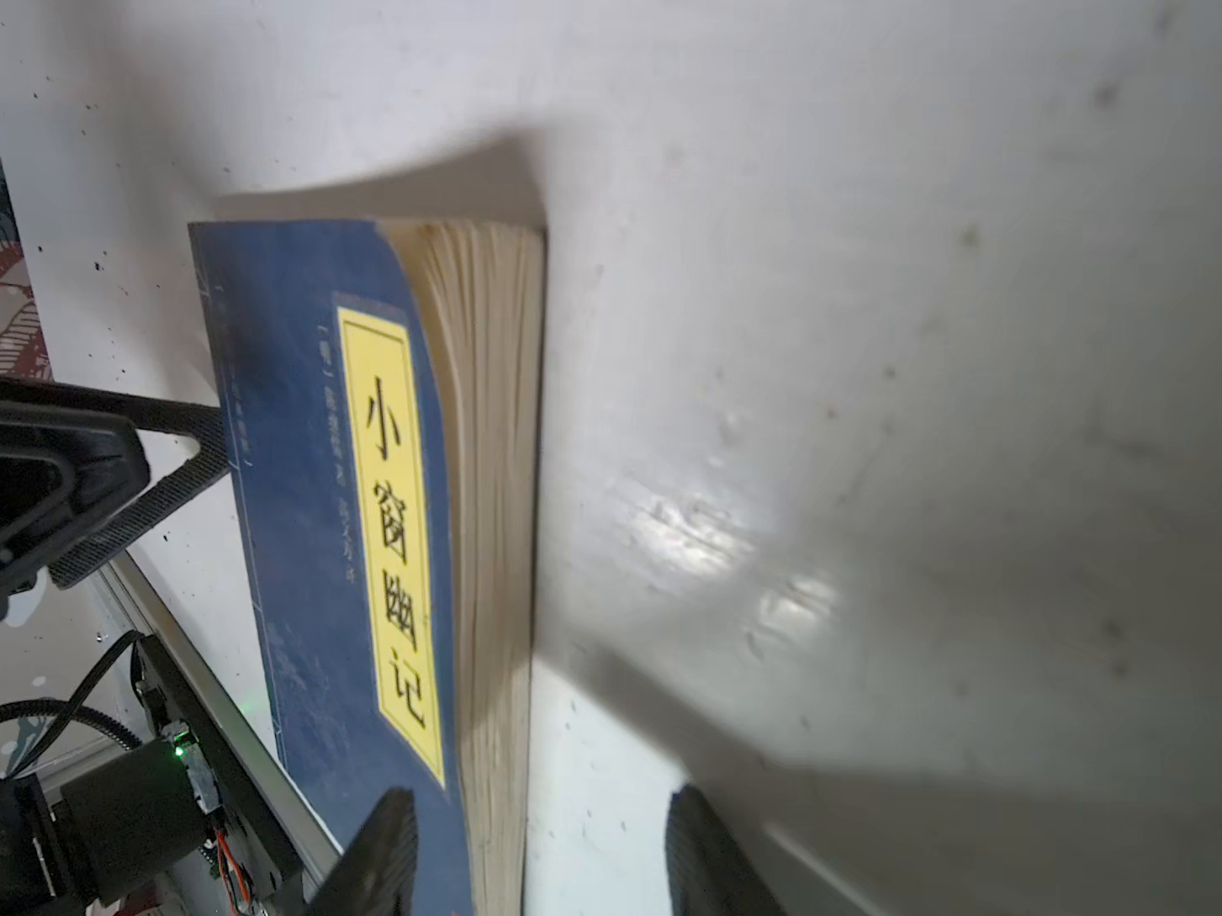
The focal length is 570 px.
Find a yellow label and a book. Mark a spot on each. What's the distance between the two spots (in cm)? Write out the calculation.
Yellow label: pixel (385, 424), depth ≈ 9.6 cm
Book: pixel (373, 325), depth ≈ 9.0 cm
Offset across the image ≈ 1.4 cm
Depth offset = 9.6 - 9.0 = 0.6 cm
Total distance = √(offset across the image² + depth offset²) = √(1.4² + 0.6²) = 1.5 cm
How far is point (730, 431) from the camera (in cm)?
7.5
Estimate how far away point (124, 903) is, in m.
0.55
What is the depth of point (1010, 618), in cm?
6.0
